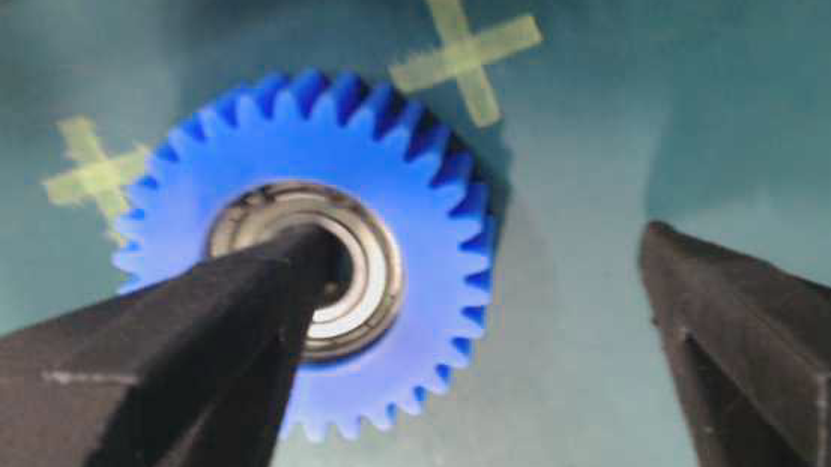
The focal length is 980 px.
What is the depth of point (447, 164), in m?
0.17
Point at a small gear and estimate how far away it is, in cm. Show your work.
Pixel: (407, 194)
Opposite edges: (184, 121), (467, 364)
Size in pixels = sqrt((467 - 184)^2 + (364 - 121)^2) = 373 px
Real size: about 6.2 cm
Distance = focal length * real size / size in pixels = 980 * 6.2 / 373 = 16.3 cm
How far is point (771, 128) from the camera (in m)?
0.17
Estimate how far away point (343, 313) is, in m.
0.17
